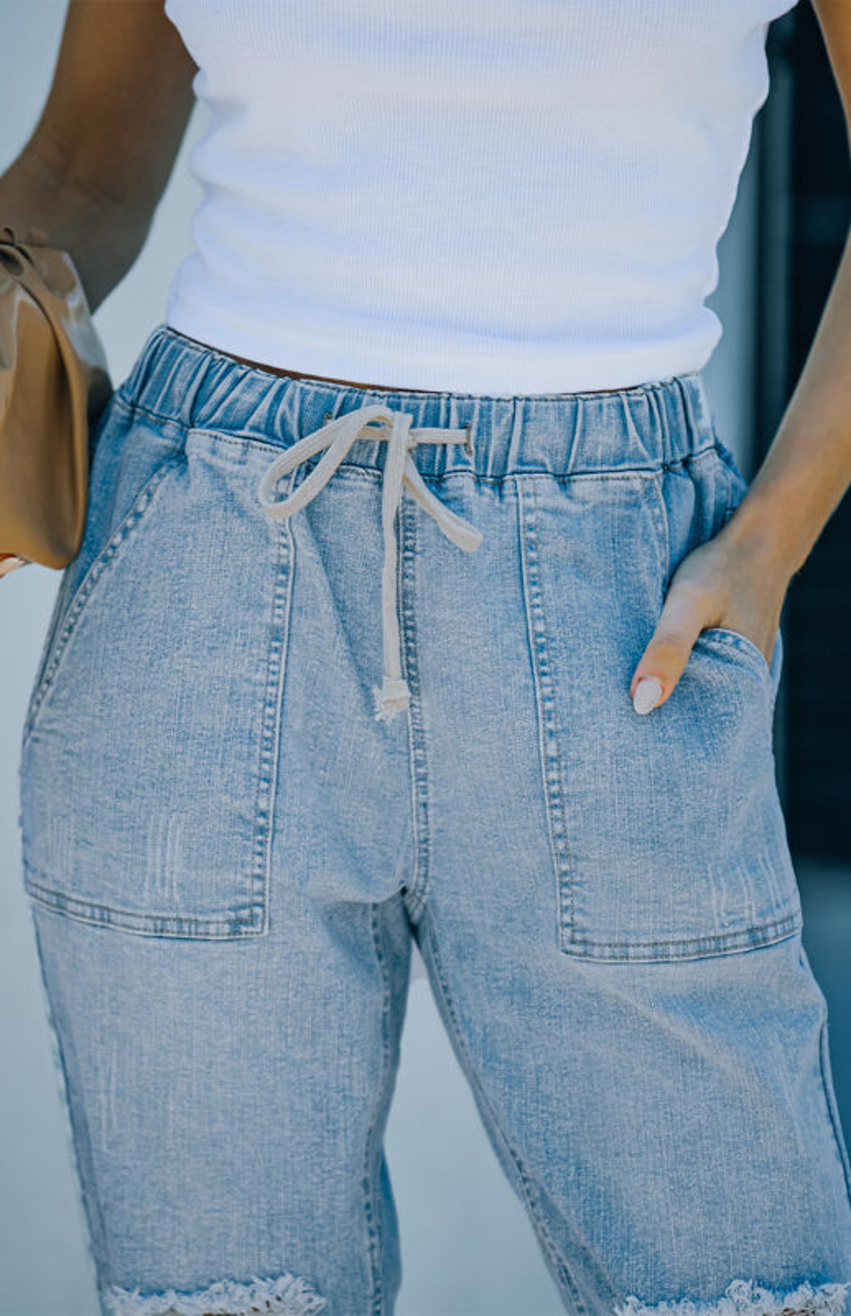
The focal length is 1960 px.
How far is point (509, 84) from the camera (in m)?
1.06
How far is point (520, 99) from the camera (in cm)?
106.7
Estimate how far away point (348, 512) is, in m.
1.10
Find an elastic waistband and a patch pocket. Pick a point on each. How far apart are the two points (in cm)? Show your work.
Elastic waistband: at (488, 418), depth ≈ 109.7 cm
Patch pocket: at (165, 708), depth ≈ 107.7 cm
Offset in the image plane ≈ 24.0 cm
Depth offset = 109.7 - 107.7 = 2.0 cm
Total distance = √(offset in the image plane² + depth offset²) = √(24.0² + 2.0²) = 24.1 cm
